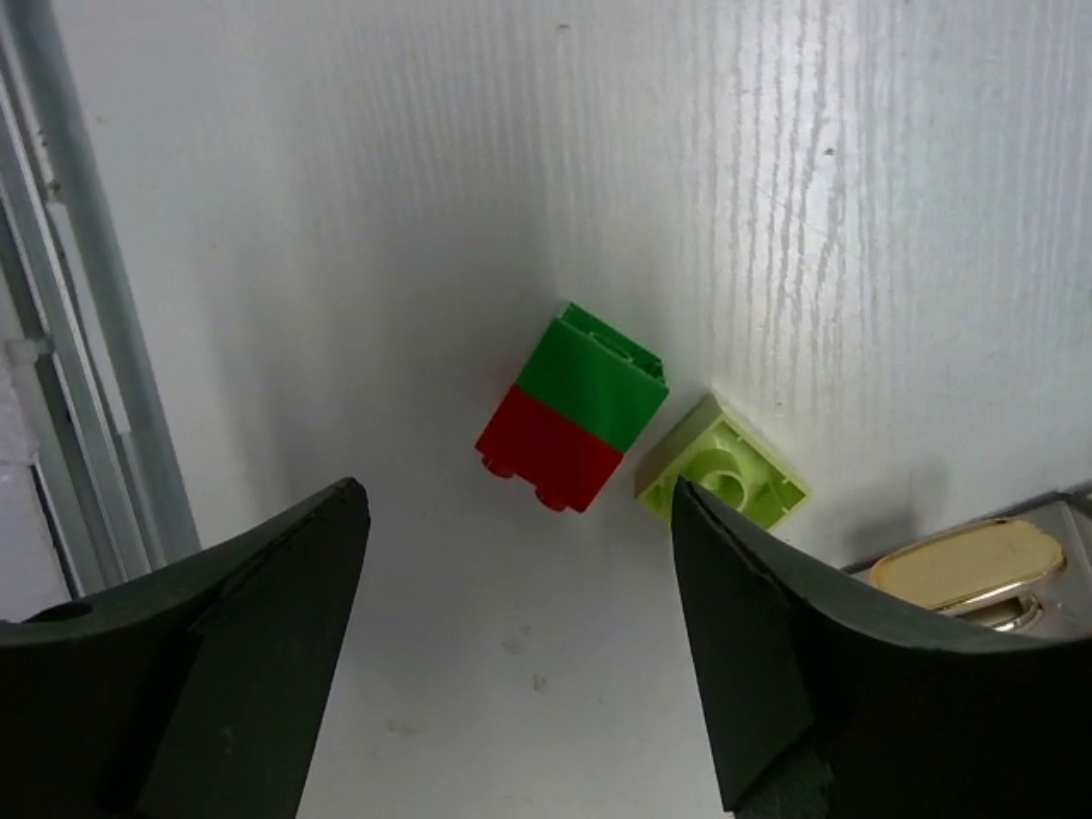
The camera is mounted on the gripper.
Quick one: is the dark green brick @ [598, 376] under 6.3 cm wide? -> Yes.
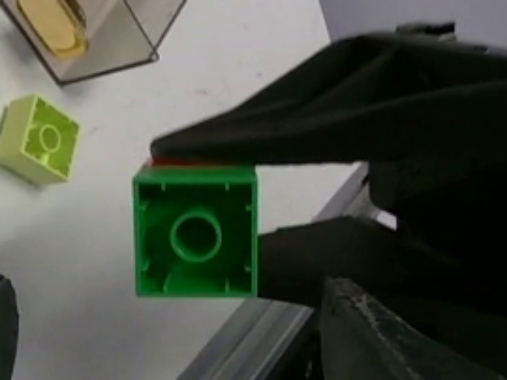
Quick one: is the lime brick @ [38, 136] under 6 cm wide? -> Yes.
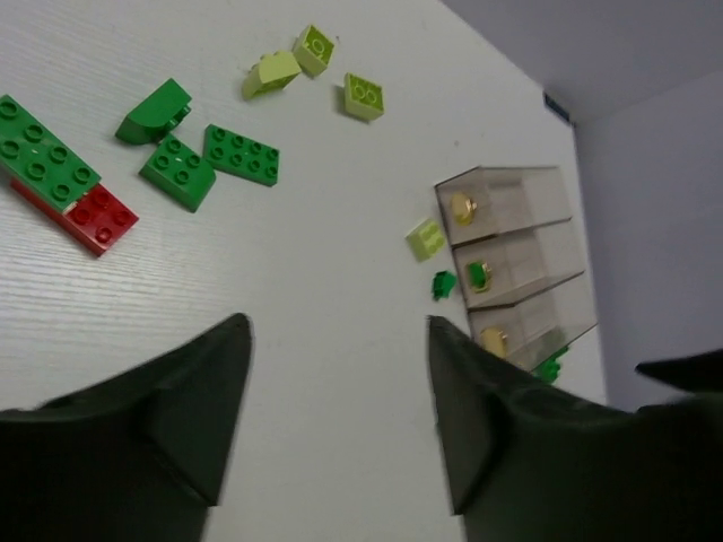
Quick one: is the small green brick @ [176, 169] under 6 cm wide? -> Yes.
